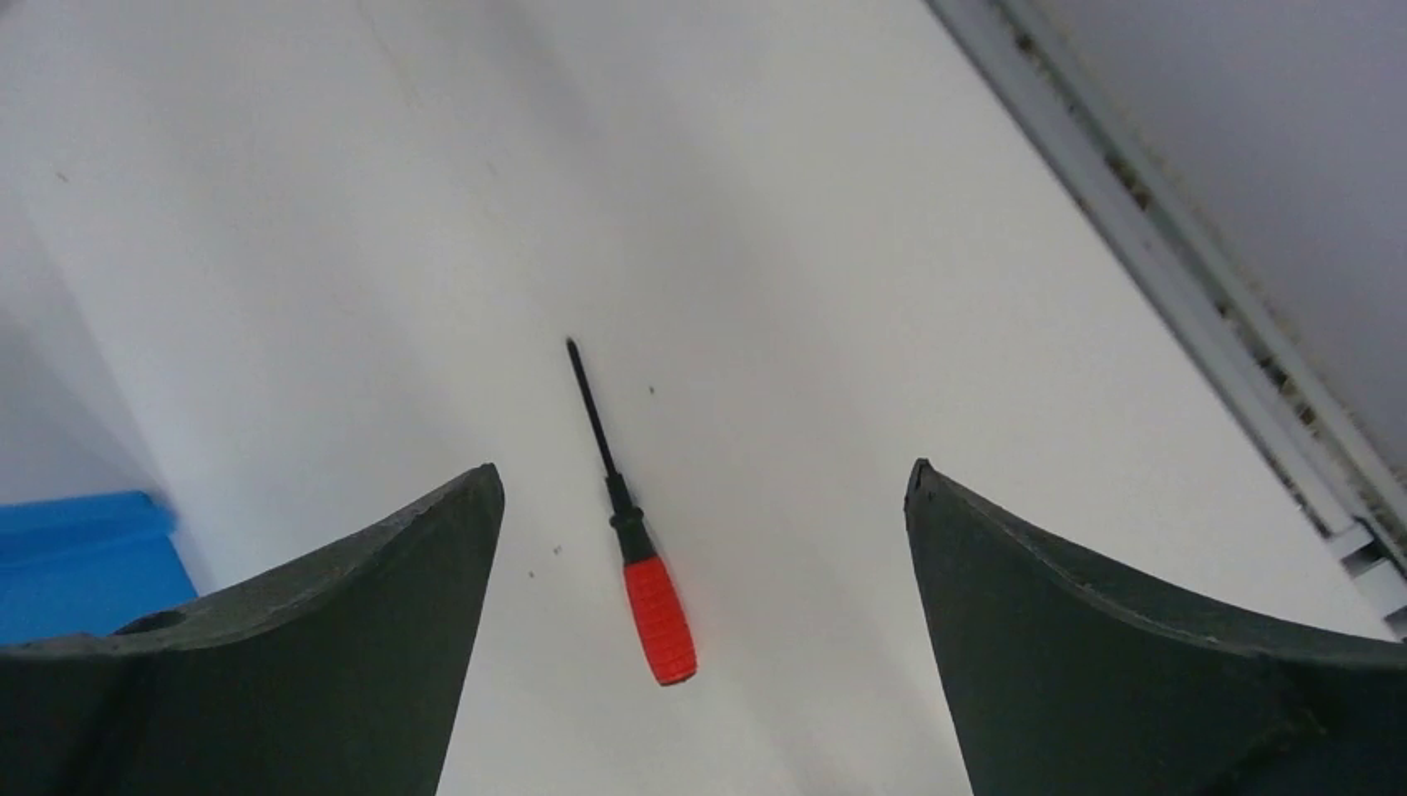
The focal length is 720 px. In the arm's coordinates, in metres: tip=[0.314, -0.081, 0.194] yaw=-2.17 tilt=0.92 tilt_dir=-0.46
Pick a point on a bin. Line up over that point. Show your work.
Bin: pixel (83, 556)
Going straight down, the gripper lands at: (777, 440)
Gap right in the picture ≈ -0.321 m
Gap up in the picture ≈ -0.055 m
Picture right, in the arm's axes = (cos(yaw), sin(yaw)) = (cos(-2.17), sin(-2.17)) = (-0.564, -0.826)
Picture up, in the arm's axes = (-sin(yaw), cos(yaw)) = (0.826, -0.564)
Move = gap right · picture right + gap up · picture up = -0.321 · (-0.564, -0.826) + (-0.055) · (0.826, -0.564) = (0.136, 0.296) m
New position = tip + move = (0.314, -0.081) + (0.136, 0.296) = (0.450, 0.215) m
Distance to move = √(0.136² + 0.296²) = 0.326 m
Already lined up (within 0.02 m)? 0.326 ≥ 0.02, so no
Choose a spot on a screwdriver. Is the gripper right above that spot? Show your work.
Screwdriver: pixel (636, 544)
Going straight down, the gripper lands at: (777, 440)
Gap right in the picture ≈ -0.065 m
Gap up in the picture ≈ -0.050 m
Picture right, in the arm's axes = (cos(yaw), sin(yaw)) = (cos(-2.17), sin(-2.17)) = (-0.564, -0.826)
Picture up, in the arm's axes = (-sin(yaw), cos(yaw)) = (0.826, -0.564)
Move = gap right · picture right + gap up · picture up = -0.065 · (-0.564, -0.826) + (-0.050) · (0.826, -0.564) = (-0.005, 0.082) m
New position = tip + move = (0.314, -0.081) + (-0.005, 0.082) = (0.309, 0.001) m
Distance to move = √((-0.005)² + 0.082²) = 0.082 m
Lined up (within 0.02 m)? 0.082 ≥ 0.02, so no
